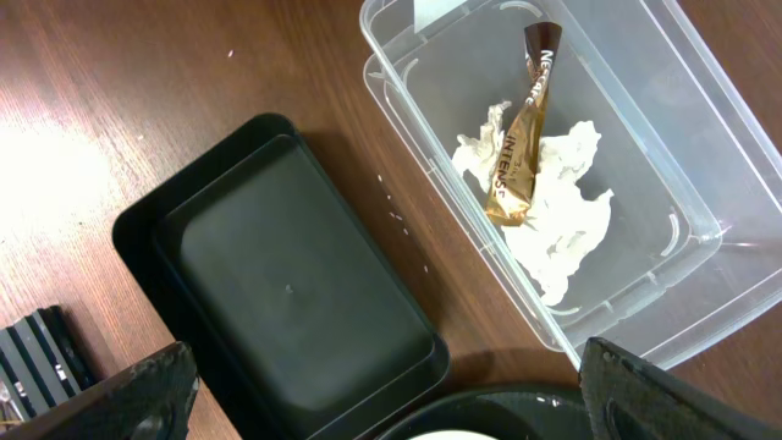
Relative to the jaws, the side-to-side position of the brown sachet is 0.098 m right.
The straight-line distance between the gripper tips and the black rectangular tray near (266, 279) is 0.299 m.
The approach depth from the fingertips to the brown sachet is about 0.236 m.
